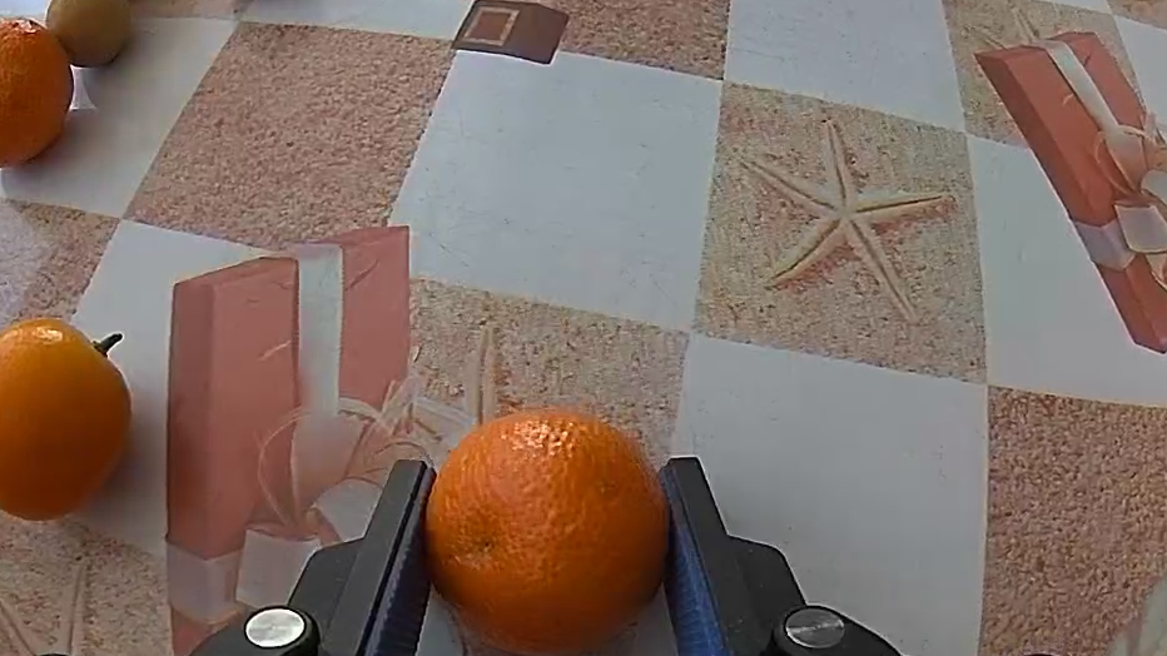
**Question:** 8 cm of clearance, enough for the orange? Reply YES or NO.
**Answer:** YES

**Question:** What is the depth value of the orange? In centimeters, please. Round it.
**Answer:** around 10 cm

